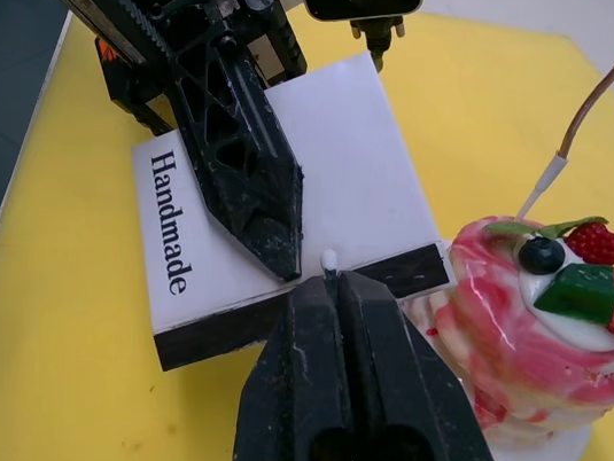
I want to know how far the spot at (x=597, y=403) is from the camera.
about 5.8 in
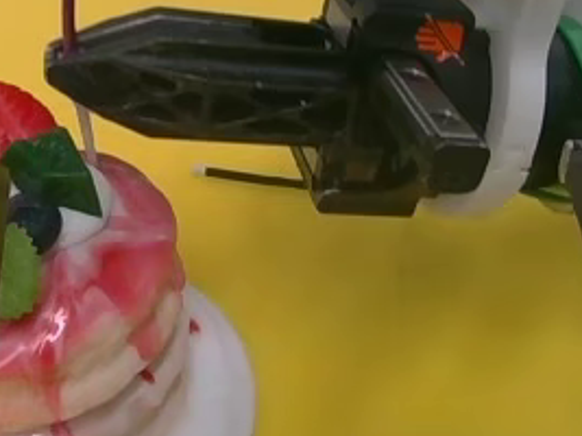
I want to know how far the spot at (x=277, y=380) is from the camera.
about 10.4 in
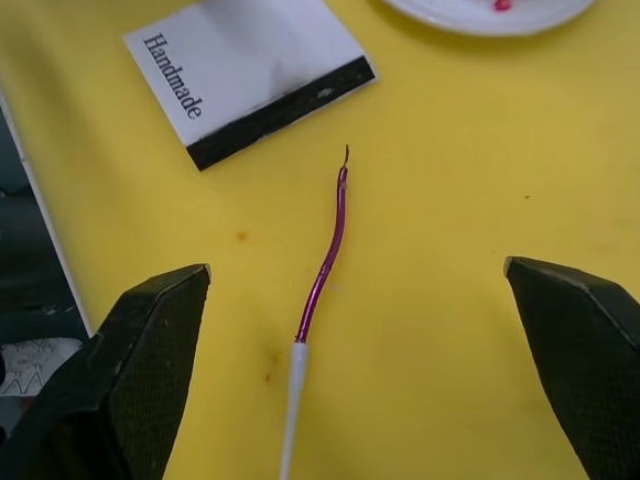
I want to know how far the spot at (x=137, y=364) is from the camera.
about 2.6 in
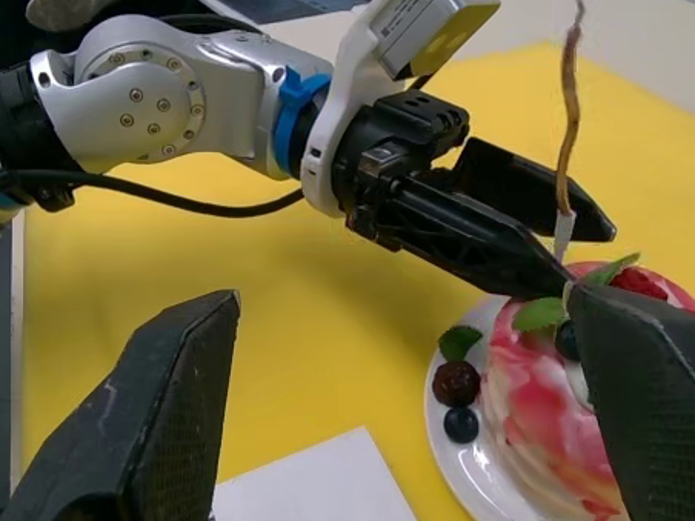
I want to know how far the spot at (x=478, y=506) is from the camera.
about 9.1 in
